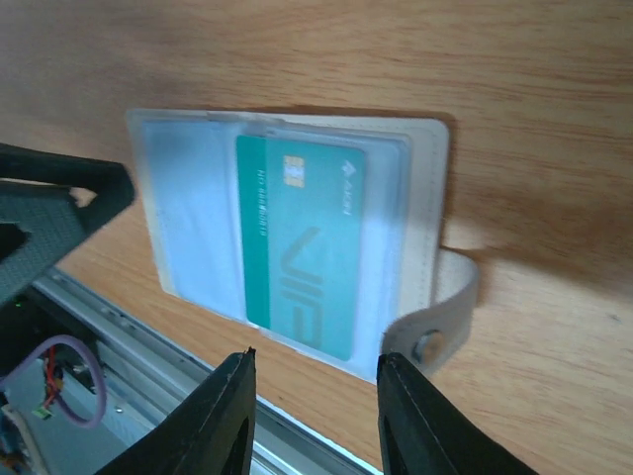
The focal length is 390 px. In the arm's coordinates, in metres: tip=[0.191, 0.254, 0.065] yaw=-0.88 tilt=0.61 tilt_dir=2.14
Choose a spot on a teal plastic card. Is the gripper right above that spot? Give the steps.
Teal plastic card: pixel (300, 187)
Where the gripper would land: (402, 286)
Offset right in the picture ≈ -0.042 m
Offset up in the picture ≈ 0.029 m
Picture right, in the arm's axes = (cos(yaw), sin(yaw)) = (cos(-0.88), sin(-0.88)) = (0.637, -0.771)
Picture up, in the arm's axes = (-sin(yaw), cos(yaw)) = (0.771, 0.637)
Move = offset right * picture right + offset up * picture up = -0.042 * (0.637, -0.771) + 0.029 * (0.771, 0.637) = (-0.004, 0.051) m
New position = tip + move = (0.191, 0.254) + (-0.004, 0.051) = (0.187, 0.305) m
Distance to move = sqrt((-0.004)^2 + 0.051^2) = 0.051 m
Lined up (within 0.02 m)? 0.051 >= 0.02, so no
